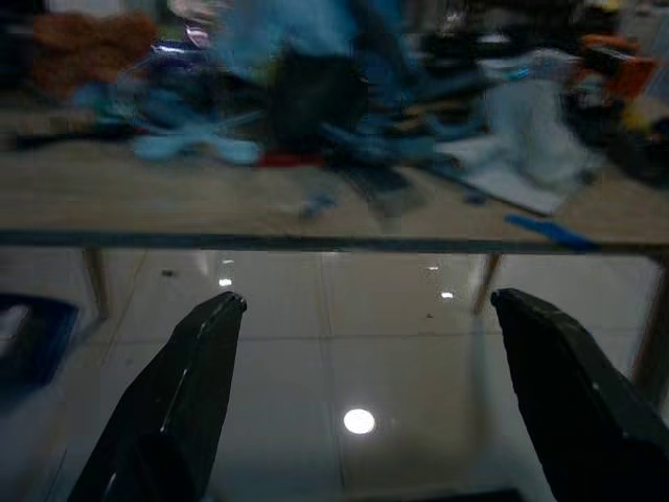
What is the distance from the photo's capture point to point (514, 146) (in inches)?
17.27

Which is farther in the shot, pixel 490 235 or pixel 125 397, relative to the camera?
pixel 490 235

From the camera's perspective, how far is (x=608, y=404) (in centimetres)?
6.8

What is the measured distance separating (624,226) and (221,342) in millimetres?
407

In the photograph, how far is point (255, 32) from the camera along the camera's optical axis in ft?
1.484

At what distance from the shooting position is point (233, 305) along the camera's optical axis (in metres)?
0.102

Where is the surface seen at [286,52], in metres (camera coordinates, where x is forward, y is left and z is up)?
(0.454, 0.056, 0.209)

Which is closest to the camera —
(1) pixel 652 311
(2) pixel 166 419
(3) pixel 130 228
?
(2) pixel 166 419

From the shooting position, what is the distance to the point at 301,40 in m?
0.455

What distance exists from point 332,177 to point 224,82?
0.622 ft

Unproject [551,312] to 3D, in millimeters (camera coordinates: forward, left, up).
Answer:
(91, -45, -13)

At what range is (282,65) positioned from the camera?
17.72 inches

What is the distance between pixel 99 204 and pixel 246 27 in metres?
0.238

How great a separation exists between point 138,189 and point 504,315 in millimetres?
373

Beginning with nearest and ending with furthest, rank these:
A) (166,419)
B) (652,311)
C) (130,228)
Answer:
(166,419) → (130,228) → (652,311)

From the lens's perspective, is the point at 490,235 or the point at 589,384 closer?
the point at 589,384

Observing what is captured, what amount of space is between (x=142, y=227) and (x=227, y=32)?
24.4cm

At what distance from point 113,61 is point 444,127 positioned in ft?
1.330

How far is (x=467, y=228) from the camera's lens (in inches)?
14.46

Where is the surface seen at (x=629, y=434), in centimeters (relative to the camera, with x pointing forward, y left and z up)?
(6.3, -4.3, -2.7)

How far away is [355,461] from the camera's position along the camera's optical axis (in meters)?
0.924

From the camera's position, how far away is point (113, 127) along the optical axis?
1.549ft

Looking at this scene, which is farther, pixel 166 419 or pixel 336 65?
pixel 336 65
